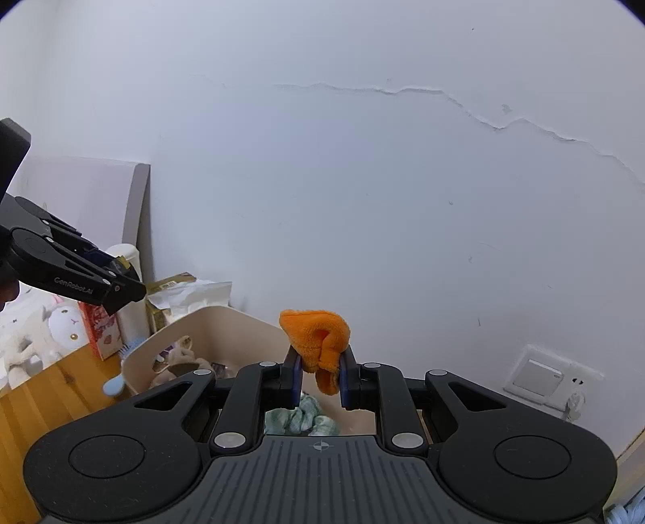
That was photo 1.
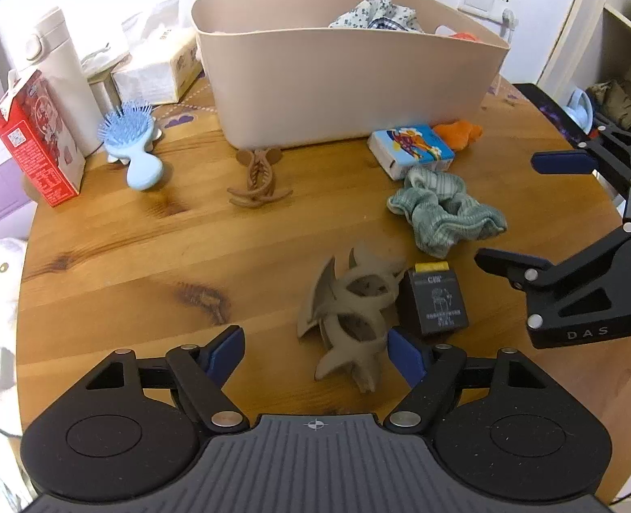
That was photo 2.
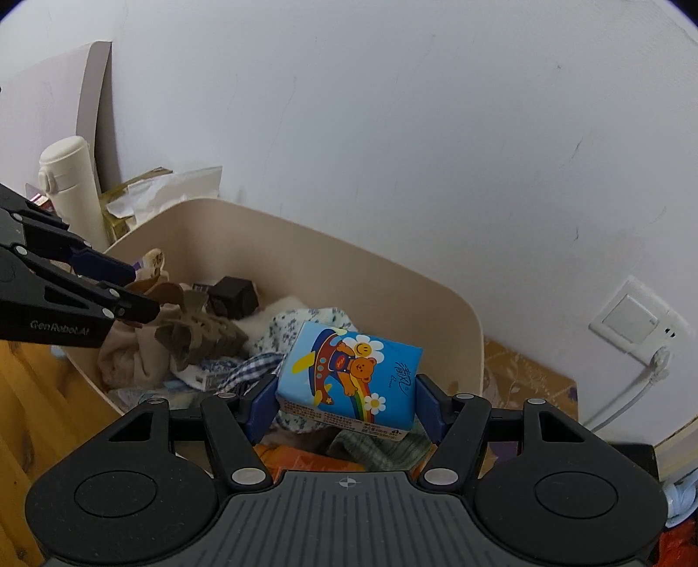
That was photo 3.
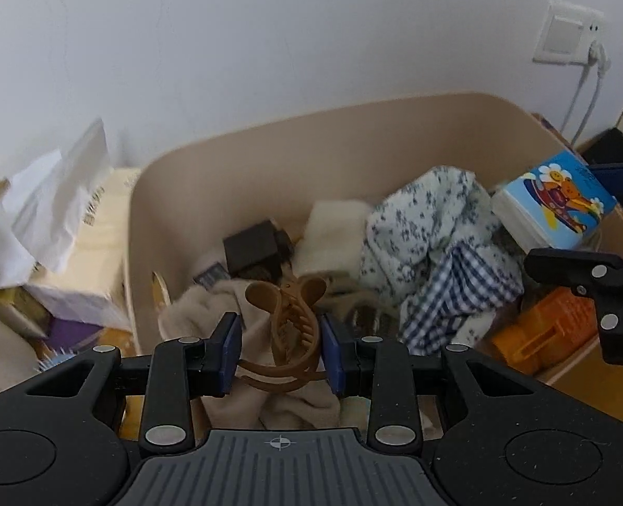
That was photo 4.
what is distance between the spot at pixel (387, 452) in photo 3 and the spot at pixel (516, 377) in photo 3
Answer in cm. about 27.5 centimetres
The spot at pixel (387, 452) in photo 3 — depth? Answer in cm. about 17.0 centimetres
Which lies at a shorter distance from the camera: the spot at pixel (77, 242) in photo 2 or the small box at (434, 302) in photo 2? the small box at (434, 302) in photo 2
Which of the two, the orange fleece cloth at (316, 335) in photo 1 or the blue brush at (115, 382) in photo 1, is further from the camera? the blue brush
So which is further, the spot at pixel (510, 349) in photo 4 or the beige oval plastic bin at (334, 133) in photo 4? the beige oval plastic bin at (334, 133) in photo 4
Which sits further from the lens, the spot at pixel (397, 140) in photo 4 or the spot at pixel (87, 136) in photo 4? the spot at pixel (397, 140) in photo 4
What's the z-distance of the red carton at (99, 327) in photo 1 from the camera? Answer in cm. about 39.8 centimetres
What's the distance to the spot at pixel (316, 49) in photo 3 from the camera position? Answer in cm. about 25.0 centimetres
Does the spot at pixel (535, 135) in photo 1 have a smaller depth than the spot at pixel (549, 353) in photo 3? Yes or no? yes
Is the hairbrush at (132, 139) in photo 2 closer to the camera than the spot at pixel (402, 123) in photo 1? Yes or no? yes
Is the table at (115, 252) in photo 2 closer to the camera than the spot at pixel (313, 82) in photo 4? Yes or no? yes
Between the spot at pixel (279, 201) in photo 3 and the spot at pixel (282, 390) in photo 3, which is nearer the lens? the spot at pixel (282, 390) in photo 3
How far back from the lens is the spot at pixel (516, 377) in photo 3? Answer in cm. about 36.8 centimetres
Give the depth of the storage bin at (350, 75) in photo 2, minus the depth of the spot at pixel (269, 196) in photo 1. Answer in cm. -27.3 centimetres
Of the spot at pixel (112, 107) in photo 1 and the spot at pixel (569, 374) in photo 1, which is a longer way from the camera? the spot at pixel (112, 107) in photo 1
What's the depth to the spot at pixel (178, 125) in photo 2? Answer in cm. about 27.5 centimetres
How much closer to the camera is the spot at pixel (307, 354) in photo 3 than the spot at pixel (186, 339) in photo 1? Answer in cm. 26.6 centimetres
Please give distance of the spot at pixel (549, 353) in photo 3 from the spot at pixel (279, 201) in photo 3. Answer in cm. about 41.2 centimetres
